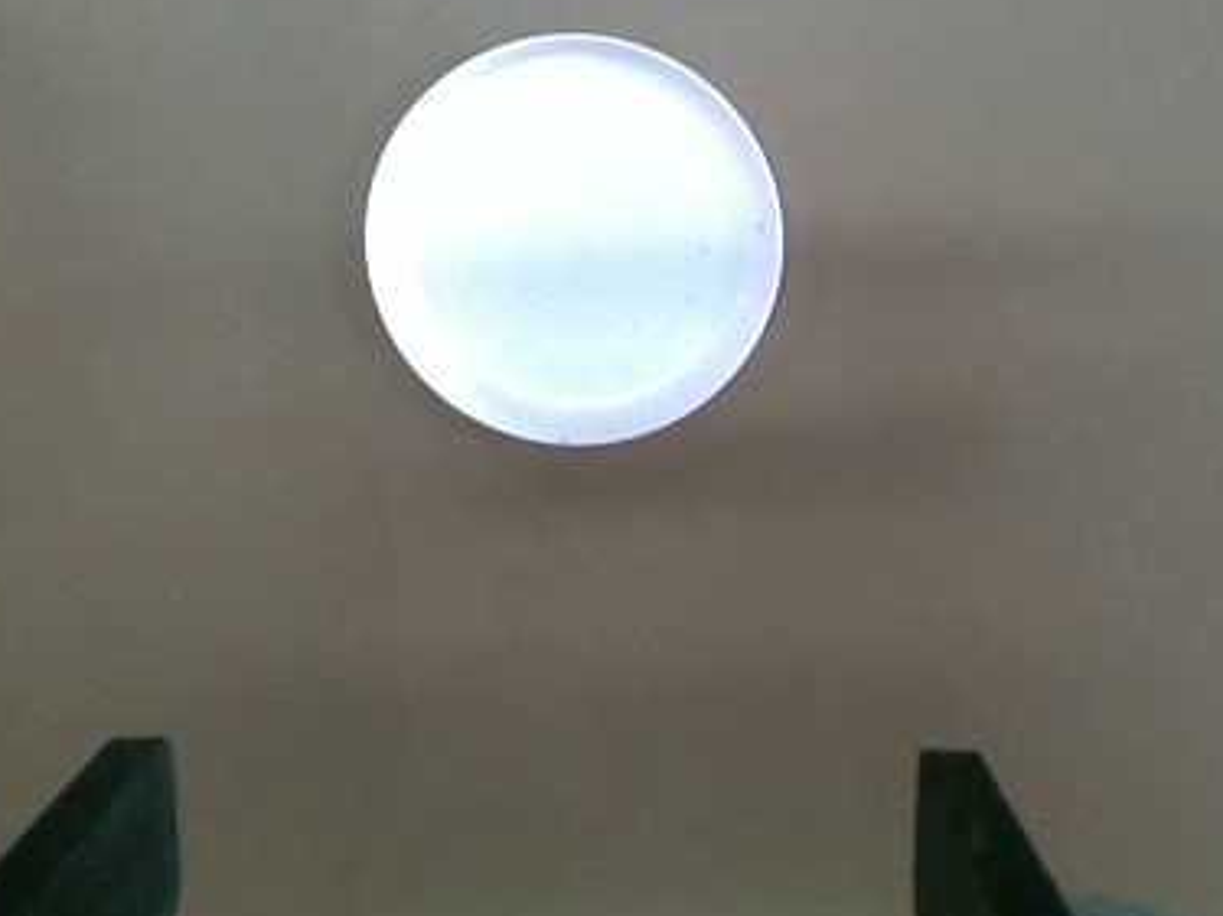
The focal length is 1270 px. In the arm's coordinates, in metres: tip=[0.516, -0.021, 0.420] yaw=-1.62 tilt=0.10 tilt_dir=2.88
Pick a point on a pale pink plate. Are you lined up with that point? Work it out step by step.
Pale pink plate: pixel (575, 236)
Spot straight below the gripper: (626, 256)
Offset right in the picture ≈ -0.024 m
Offset up in the picture ≈ 0.010 m
Picture right, in the arm's axes = (cos(yaw), sin(yaw)) = (cos(-1.62), sin(-1.62)) = (-0.049, -0.999)
Picture up, in the arm's axes = (-sin(yaw), cos(yaw)) = (0.999, -0.049)
Move = offset right * picture right + offset up * picture up = -0.024 * (-0.049, -0.999) + 0.010 * (0.999, -0.049) = (0.011, 0.023) m
New position = tip + move = (0.516, -0.021) + (0.011, 0.023) = (0.527, 0.002) m
Distance to move = sqrt(0.011^2 + 0.023^2) = 0.025 m
Lined up (within 0.02 m)? 0.025 >= 0.02, so no
